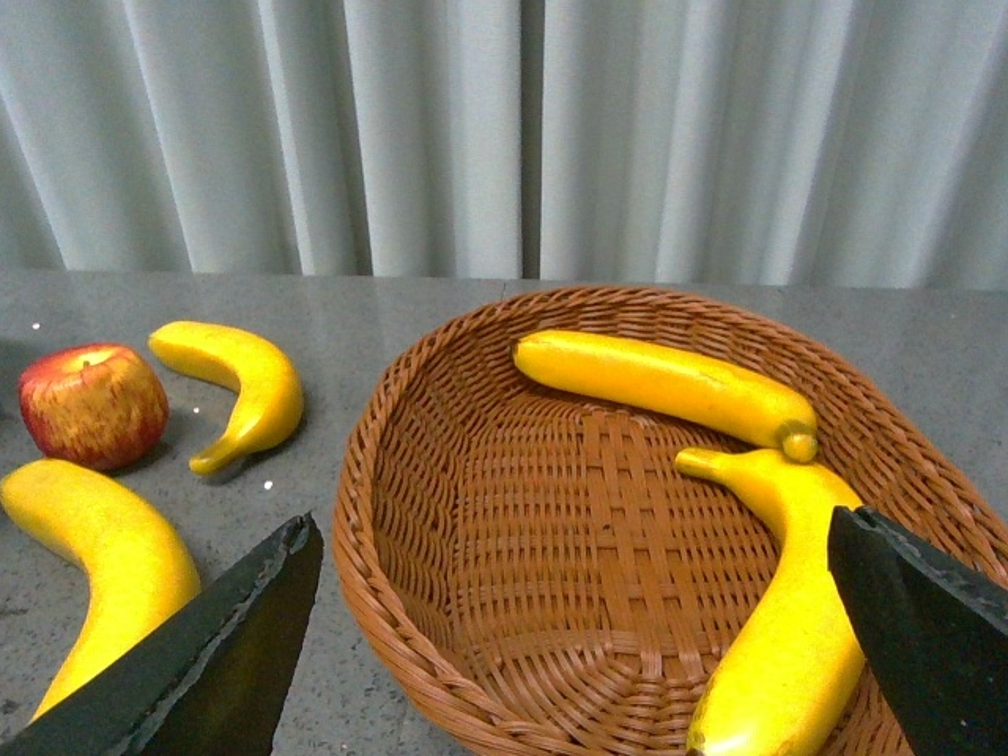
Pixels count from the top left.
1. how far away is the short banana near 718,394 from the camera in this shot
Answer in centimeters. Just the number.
34.2
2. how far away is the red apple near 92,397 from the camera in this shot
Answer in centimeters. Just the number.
33.6
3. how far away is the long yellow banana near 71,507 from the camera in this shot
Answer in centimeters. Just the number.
28.5
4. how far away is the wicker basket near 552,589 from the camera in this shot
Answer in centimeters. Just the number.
27.4
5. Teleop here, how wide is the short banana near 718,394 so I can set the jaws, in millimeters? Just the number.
38
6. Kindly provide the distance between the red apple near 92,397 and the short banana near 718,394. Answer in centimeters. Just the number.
34.0
